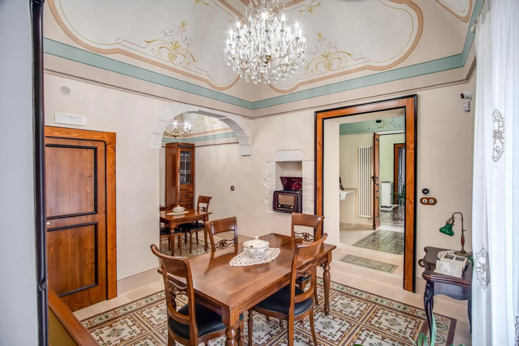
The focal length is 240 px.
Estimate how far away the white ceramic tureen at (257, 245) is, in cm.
213.9
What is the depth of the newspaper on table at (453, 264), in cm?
190.8
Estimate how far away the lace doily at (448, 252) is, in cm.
216.4
